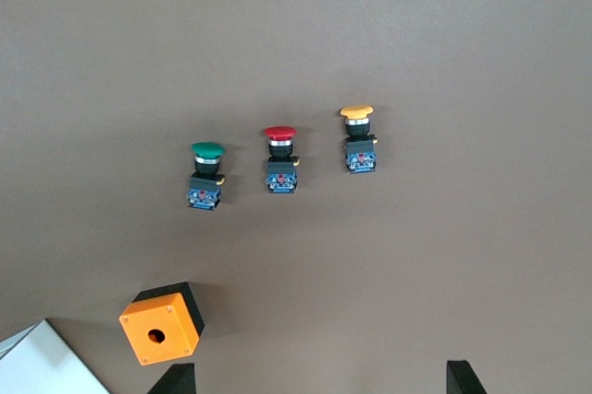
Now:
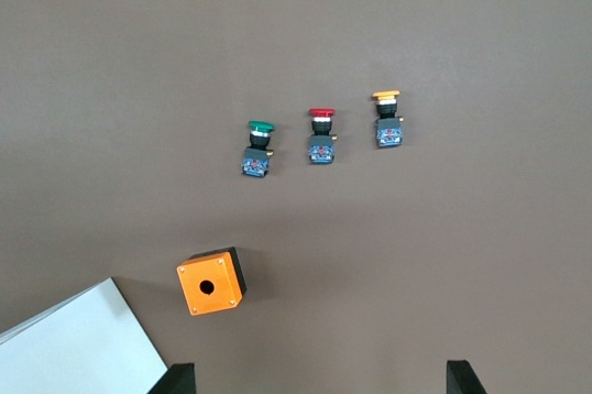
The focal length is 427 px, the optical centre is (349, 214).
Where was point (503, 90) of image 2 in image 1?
[493, 103]
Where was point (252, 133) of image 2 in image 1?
[197, 160]
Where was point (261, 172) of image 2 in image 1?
[211, 204]
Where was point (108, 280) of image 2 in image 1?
[41, 323]
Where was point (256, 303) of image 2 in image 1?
[217, 338]
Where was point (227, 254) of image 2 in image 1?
[178, 296]
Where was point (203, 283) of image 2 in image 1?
[151, 332]
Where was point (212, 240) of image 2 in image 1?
[162, 275]
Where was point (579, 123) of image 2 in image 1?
[576, 140]
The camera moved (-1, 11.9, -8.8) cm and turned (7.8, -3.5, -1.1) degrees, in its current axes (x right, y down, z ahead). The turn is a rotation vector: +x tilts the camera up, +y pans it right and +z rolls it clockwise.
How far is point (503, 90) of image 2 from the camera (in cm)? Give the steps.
In image 1: (493, 103)
Lens distortion: small
With the camera's turn undone = (493, 103) rotated by (-7.8, 3.5, 1.1) degrees = (520, 165)
Shift in y = 165 - 90 = 75 px
Pixels from centre = 165 - 214 = -49 px
Depth = (focal length × move down - pixels from centre × move ahead) / shift = (427 × 11.9 - (-49) × (-8.8)) / 75 = (5081.3 - 431.2) / 75 = 4650.1 / 75 = 62.0 cm
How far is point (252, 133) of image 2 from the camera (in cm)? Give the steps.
In image 1: (197, 160)
Lens distortion: small
With the camera's turn undone = (197, 160) rotated by (-7.8, 3.5, 1.1) degrees = (227, 216)
Shift in y = 216 - 133 = 83 px
Pixels from centre = 216 - 214 = 2 px
Depth = (focal length × move down - pixels from centre × move ahead) / shift = (427 × 11.9 - 2 × (-8.8)) / 83 = (5081.3 - (-17.6)) / 83 = 5098.9 / 83 = 61.4 cm
